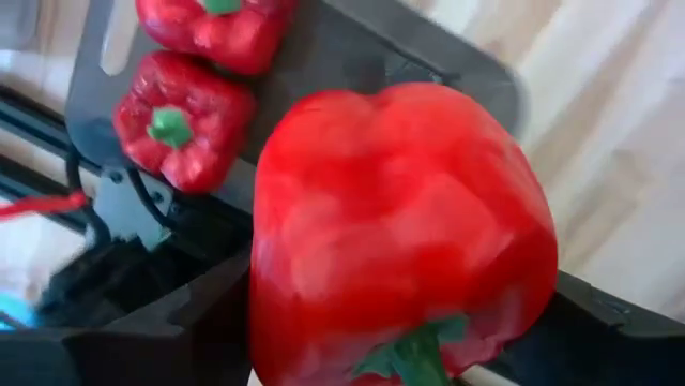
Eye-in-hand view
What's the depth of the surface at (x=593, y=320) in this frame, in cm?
Approximately 6.1 centimetres.
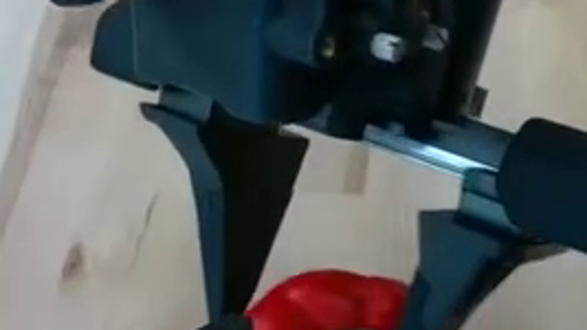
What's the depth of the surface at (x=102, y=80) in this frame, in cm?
Approximately 40.9 centimetres.
